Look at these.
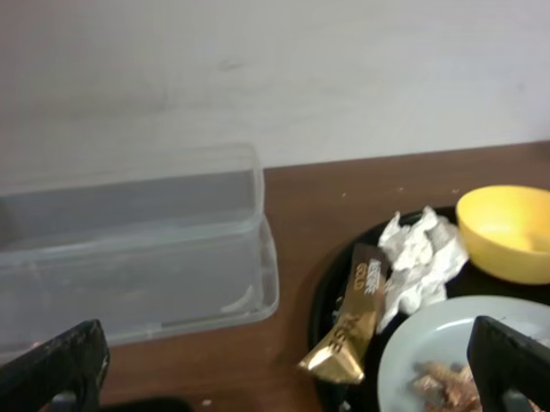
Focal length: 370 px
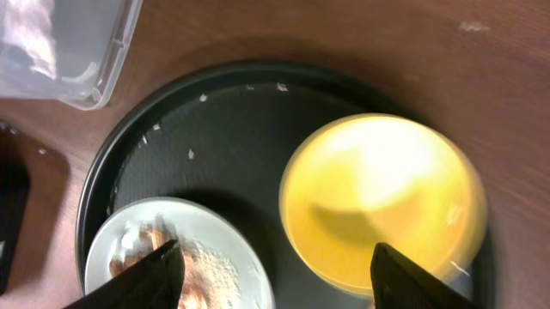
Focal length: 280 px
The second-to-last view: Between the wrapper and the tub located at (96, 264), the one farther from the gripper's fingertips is the tub.
